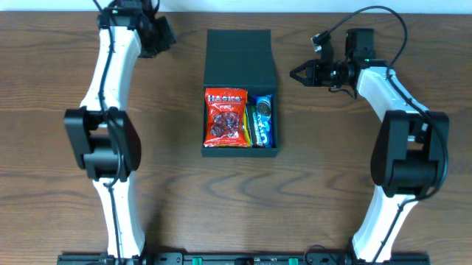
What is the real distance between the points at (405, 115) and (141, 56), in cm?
58.8
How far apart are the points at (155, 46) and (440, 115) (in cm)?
59.1
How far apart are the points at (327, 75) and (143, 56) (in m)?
0.445
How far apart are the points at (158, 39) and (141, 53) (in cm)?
6.3
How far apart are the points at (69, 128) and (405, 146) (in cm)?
51.2
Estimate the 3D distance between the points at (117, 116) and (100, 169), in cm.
11.0
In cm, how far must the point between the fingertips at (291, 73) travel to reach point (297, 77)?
2.8
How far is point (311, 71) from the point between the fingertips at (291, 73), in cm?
7.8
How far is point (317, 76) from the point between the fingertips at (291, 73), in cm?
10.4
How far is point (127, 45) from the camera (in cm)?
58.6
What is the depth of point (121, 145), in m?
0.528
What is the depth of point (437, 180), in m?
0.523
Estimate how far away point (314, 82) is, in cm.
81.4
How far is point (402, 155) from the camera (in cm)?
51.6
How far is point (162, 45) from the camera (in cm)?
79.3
